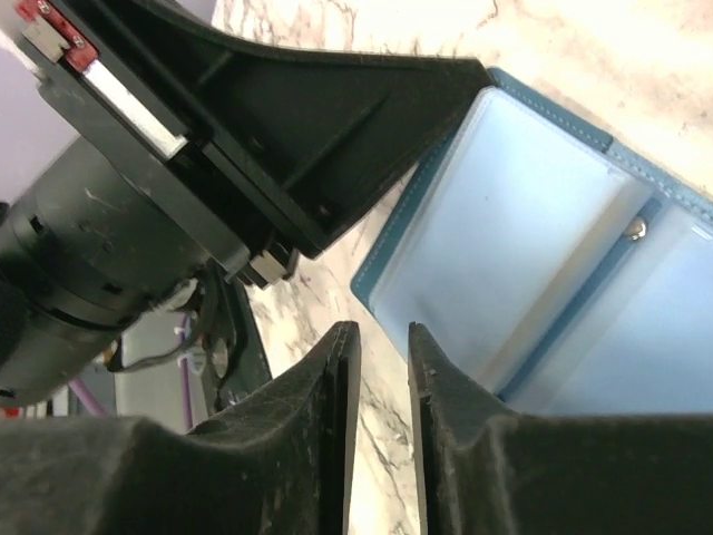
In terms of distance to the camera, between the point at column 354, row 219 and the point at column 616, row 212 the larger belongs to the point at column 354, row 219.
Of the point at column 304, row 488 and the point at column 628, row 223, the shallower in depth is the point at column 304, row 488.
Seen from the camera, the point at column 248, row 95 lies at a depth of 15 cm.
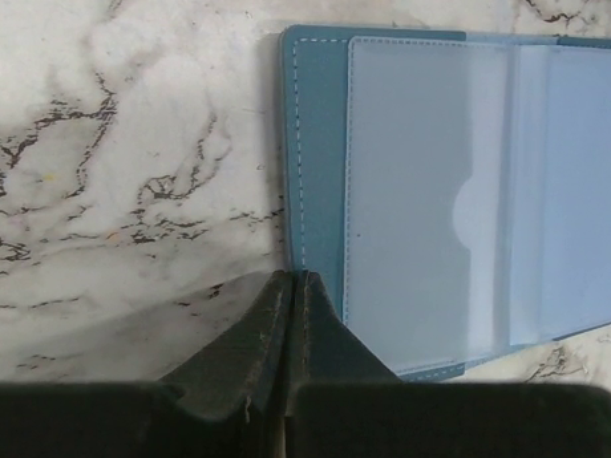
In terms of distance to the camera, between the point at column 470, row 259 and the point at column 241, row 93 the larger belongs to the point at column 470, row 259.
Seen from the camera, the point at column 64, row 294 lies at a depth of 13 cm.
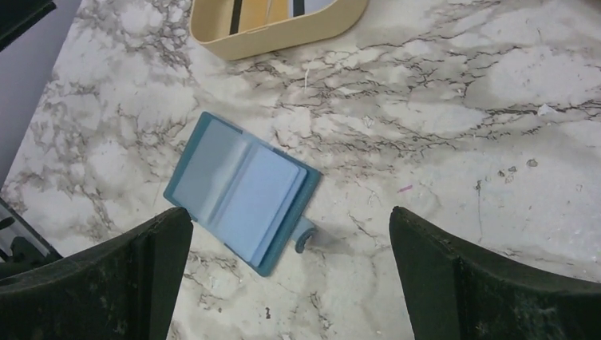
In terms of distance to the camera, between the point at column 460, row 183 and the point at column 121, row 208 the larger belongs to the point at column 121, row 208.
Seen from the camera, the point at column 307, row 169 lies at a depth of 30 cm.
